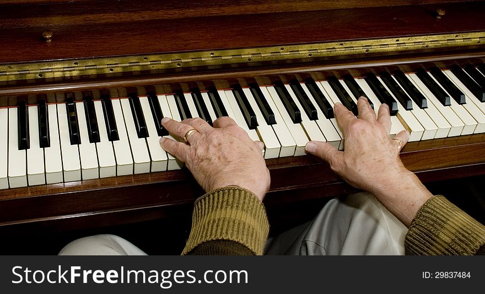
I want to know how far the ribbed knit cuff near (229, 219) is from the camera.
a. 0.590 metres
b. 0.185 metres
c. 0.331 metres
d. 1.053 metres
d. 1.053 metres

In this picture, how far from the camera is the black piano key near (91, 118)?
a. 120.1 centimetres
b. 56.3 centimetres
a. 120.1 centimetres

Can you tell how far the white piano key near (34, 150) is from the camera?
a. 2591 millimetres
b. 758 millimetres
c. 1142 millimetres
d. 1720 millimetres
c. 1142 millimetres

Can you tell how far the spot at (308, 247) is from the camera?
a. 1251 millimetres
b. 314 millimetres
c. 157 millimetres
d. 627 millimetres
a. 1251 millimetres

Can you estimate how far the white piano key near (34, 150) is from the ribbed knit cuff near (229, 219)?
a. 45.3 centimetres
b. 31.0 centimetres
b. 31.0 centimetres

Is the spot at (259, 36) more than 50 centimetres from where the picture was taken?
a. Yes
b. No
a. Yes

